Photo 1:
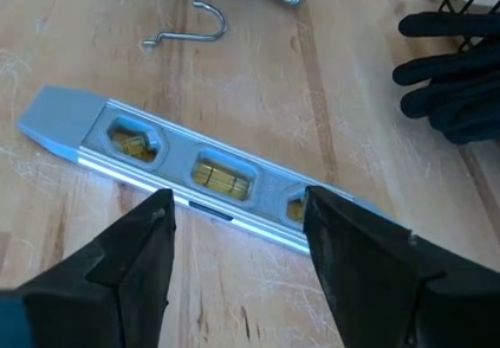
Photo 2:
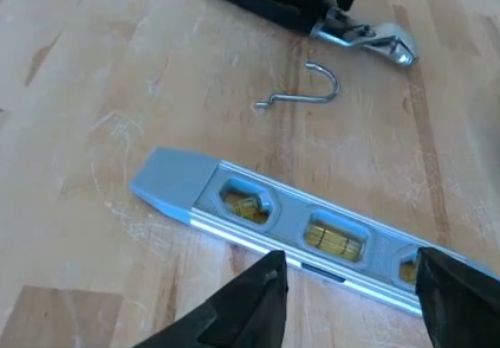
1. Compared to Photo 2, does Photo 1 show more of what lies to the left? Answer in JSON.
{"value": "no"}
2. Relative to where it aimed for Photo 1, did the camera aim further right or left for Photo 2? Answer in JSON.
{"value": "left"}
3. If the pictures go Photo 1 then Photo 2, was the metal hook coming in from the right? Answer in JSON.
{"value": "no"}
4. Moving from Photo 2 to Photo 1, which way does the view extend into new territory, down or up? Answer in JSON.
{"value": "down"}
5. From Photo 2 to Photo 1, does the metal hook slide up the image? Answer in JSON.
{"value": "yes"}
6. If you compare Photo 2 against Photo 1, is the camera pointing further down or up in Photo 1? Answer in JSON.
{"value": "down"}
